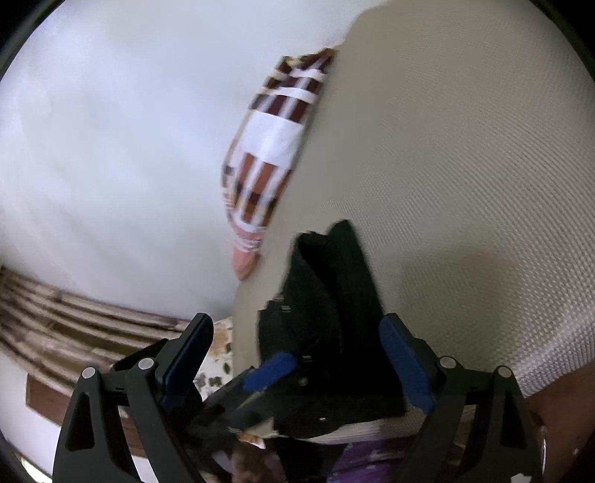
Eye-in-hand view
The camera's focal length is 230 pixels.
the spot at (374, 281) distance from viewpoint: 7.5 in
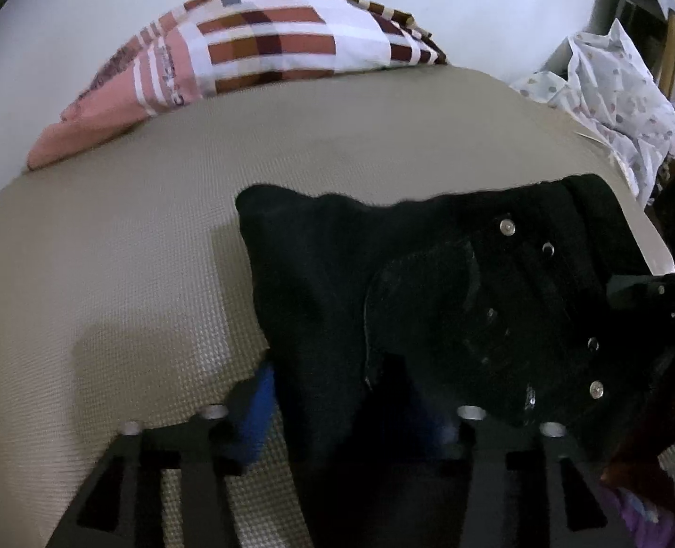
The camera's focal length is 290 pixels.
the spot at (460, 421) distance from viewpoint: 2.7 in
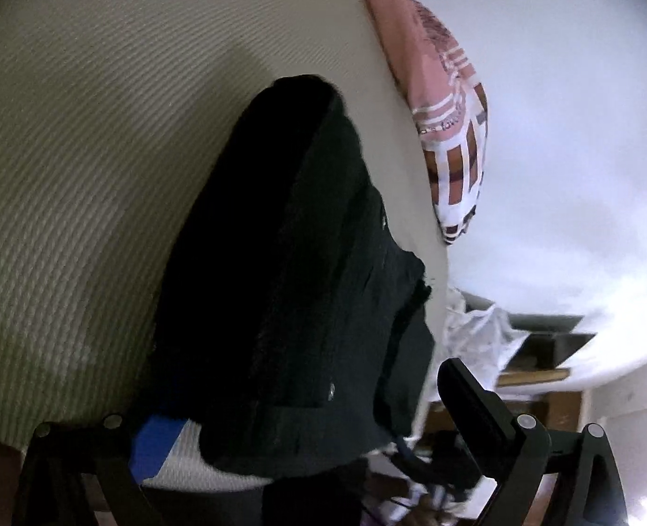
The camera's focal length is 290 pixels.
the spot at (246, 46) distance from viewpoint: 4.6 in
